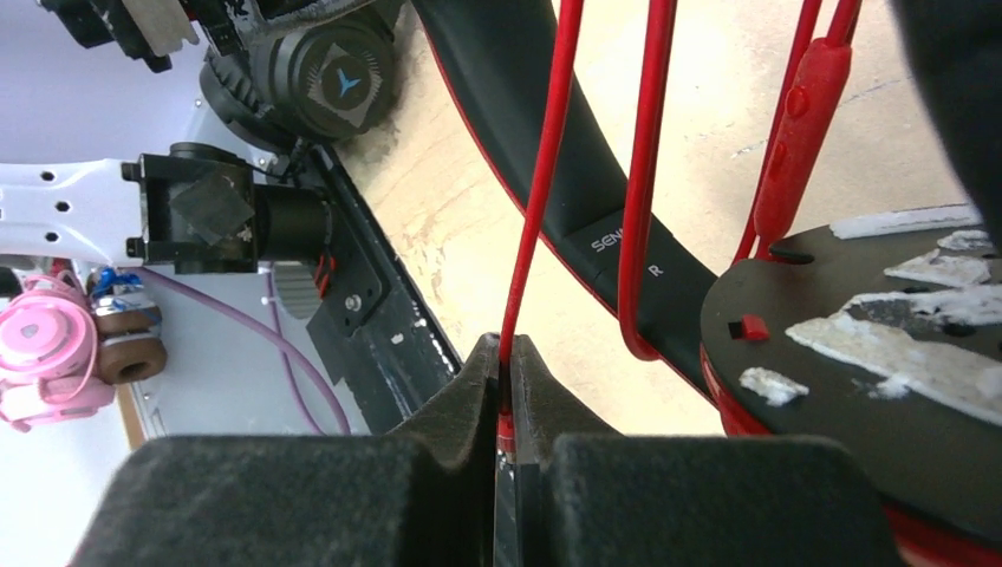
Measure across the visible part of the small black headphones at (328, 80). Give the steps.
Actual span ≈ 14.0 cm
Opposite edges: (216, 114), (395, 60)
Apparent span = √((395 - 216)² + (114 - 60)²) = 187 px
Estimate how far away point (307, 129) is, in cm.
36.1
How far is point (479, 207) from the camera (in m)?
0.36
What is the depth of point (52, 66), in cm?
50.1
